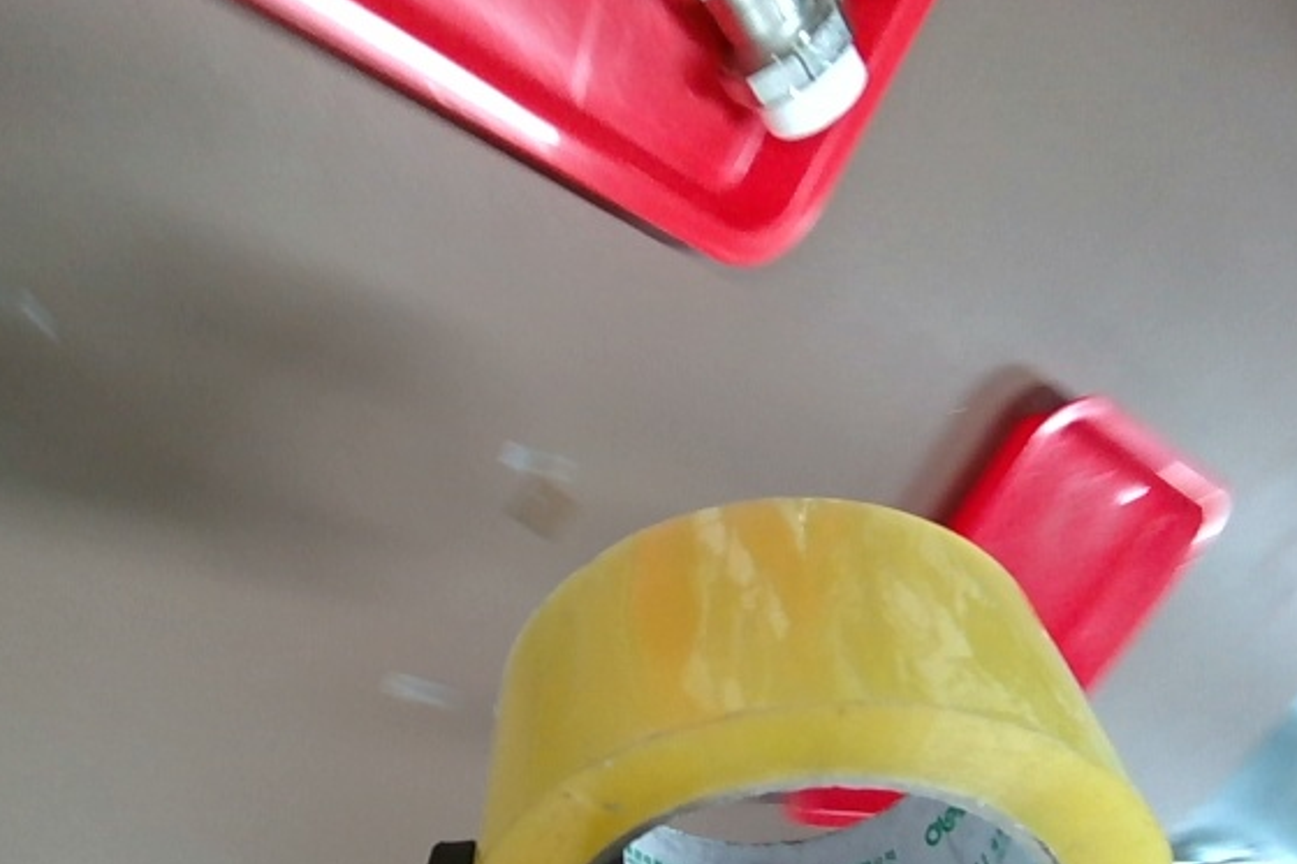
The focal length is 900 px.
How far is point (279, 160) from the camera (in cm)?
30.1
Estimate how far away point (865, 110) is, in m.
0.366
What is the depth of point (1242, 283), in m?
0.553
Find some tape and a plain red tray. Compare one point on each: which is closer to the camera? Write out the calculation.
Tape: pixel (749, 649), depth ≈ 12.3 cm
Plain red tray: pixel (594, 82), depth ≈ 32.8 cm
Depths: 12.3 < 32.8
Answer: tape
